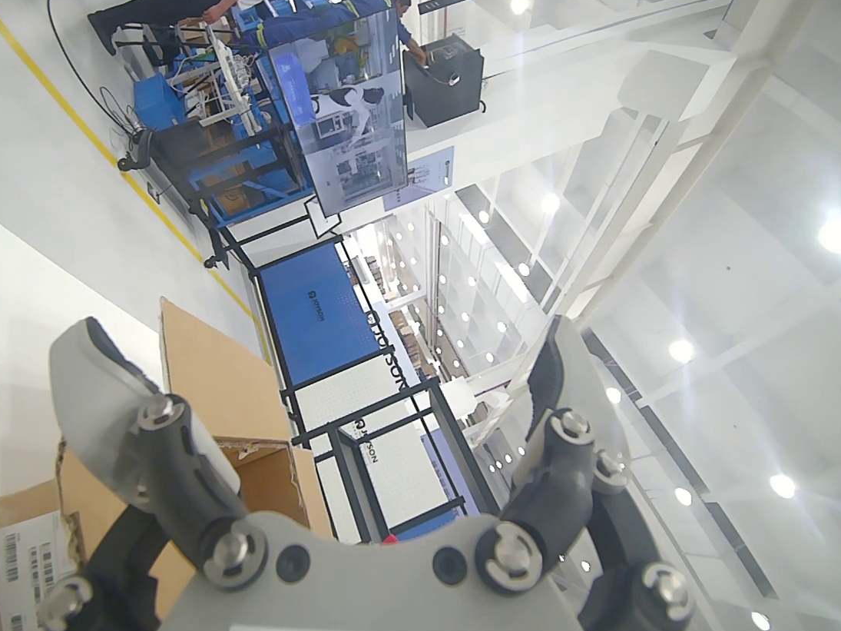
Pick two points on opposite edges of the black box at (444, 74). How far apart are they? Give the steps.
Physical size ≈ 71.0 cm
Edge pixels: (433, 42), (459, 115)
Size in the image = √((459 - 433)² + (115 - 42)²) = 77 px
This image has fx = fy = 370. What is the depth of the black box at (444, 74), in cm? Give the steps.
Depth = focal length × physical size / size in the image = 370 × 71.0 / 77 = 341.2 cm
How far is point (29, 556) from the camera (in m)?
0.245
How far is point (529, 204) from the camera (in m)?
7.068
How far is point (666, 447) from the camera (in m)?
7.698
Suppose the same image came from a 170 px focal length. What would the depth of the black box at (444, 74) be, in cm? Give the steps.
Depth = focal length × physical size / size in the image = 170 × 71.0 / 77 = 156.8 cm
